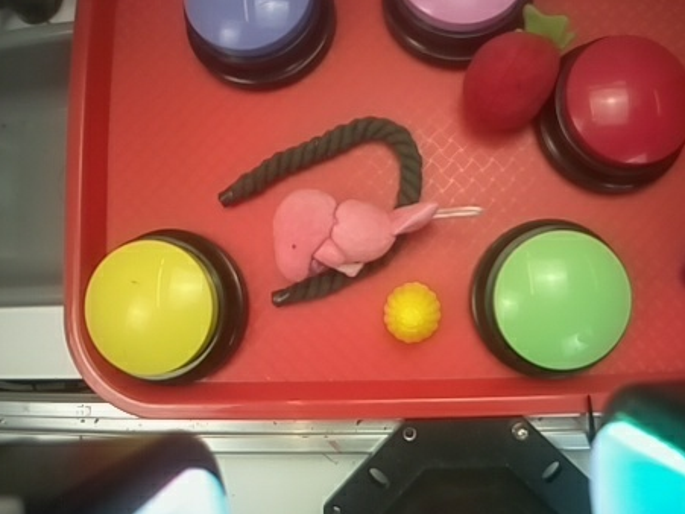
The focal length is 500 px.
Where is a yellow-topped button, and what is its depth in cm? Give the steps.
Pixel: (151, 298)
Endpoints: (104, 354), (198, 260)
Apparent size = √((198 - 104)² + (354 - 260)²) = 133 px
Actual size ≈ 6.8 cm
Depth = focal length · actual size / apparent size = 500 · 6.8 / 133 = 25.6 cm
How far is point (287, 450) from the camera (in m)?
0.282
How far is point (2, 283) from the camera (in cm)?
29.8
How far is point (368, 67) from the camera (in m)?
0.298
